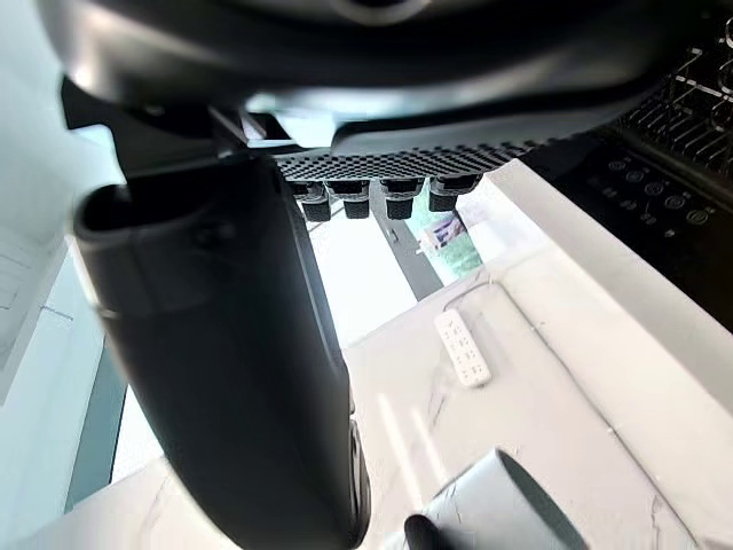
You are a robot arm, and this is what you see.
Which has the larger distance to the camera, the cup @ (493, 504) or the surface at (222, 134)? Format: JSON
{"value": "cup @ (493, 504)"}
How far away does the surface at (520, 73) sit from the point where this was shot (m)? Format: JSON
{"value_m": 0.045}
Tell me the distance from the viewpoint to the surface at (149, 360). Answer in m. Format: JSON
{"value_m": 0.048}
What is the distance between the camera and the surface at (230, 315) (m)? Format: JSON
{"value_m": 0.049}
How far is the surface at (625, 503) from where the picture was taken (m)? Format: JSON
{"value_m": 0.611}
